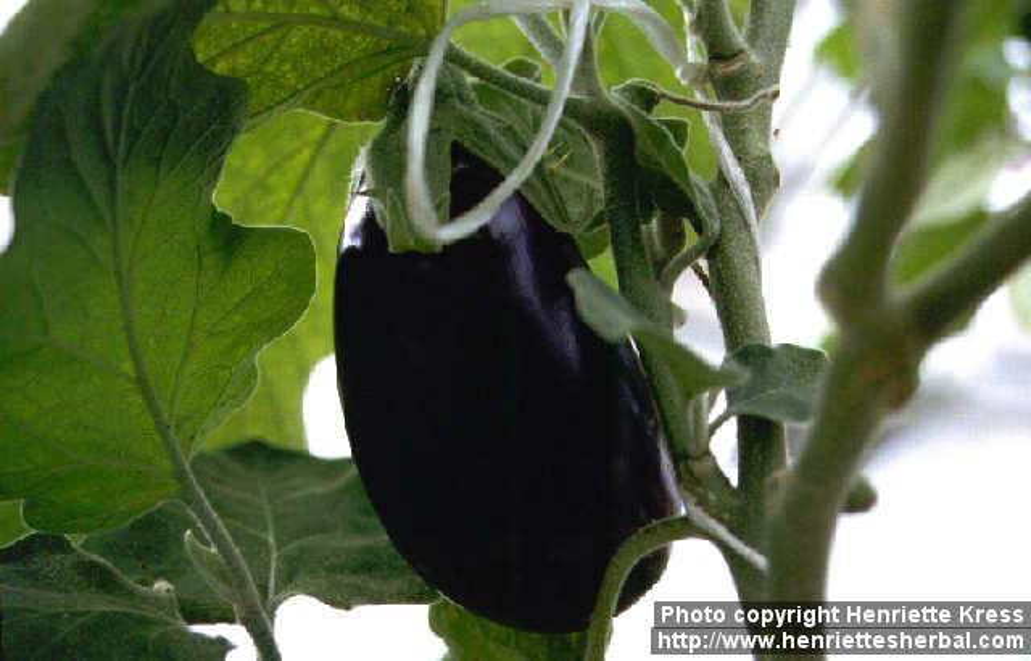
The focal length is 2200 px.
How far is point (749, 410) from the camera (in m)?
0.62
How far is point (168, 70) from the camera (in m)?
0.68
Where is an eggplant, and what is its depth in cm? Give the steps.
Position in the image: (495, 416)
Edge pixels: (364, 199), (587, 624)
Apparent size = √((587 - 364)² + (624 - 199)²) = 480 px
Real size ≈ 14.7 cm
Distance = focal length × real size / apparent size = 2200 × 14.7 / 480 = 67.4 cm
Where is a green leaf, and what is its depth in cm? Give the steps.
Position in the image: (271, 536)
Edge pixels: (91, 536), (435, 594)
Apparent size = √((435 - 91)² + (594 - 536)²) = 349 px
Real size ≈ 13.3 cm
Distance = focal length × real size / apparent size = 2200 × 13.3 / 349 = 83.8 cm
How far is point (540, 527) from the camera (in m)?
0.67
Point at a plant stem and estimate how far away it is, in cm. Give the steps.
Position in the image: (638, 273)
Edge pixels: (603, 102), (680, 453)
Apparent size = √((680 - 603)² + (453 - 102)²) = 359 px
Real size ≈ 10.8 cm
Distance = focal length × real size / apparent size = 2200 × 10.8 / 359 = 66.2 cm
